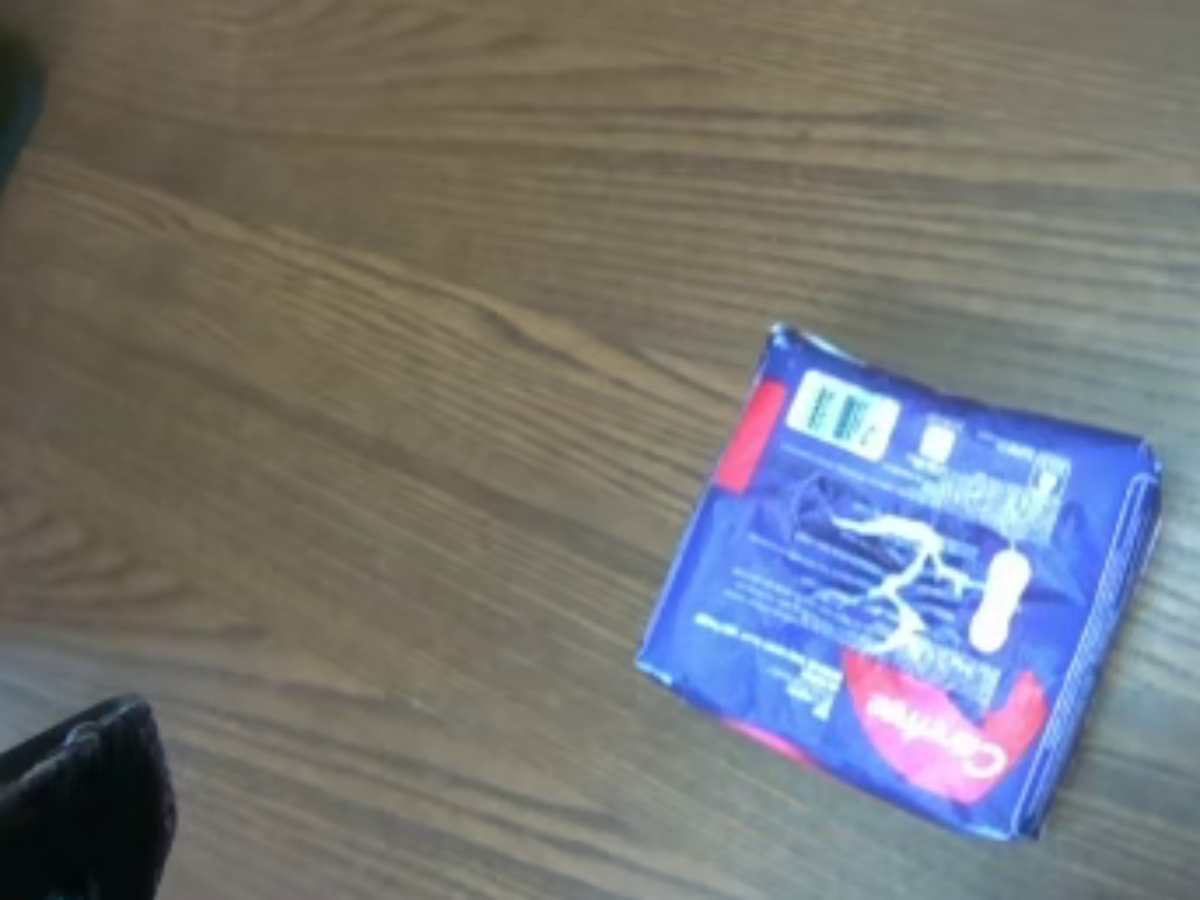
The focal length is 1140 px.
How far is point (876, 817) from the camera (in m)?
0.375
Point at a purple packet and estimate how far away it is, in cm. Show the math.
Location: (918, 537)
Edge pixels: (705, 499), (1103, 655)
Span in the image = √((1103 - 705)² + (655 - 499)²) = 427 px
Real span ≈ 12.6 cm
Depth = focal length · real span / span in the image = 1140 · 12.6 / 427 = 33.6 cm
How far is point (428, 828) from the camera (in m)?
0.428
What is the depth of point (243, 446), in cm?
50.7
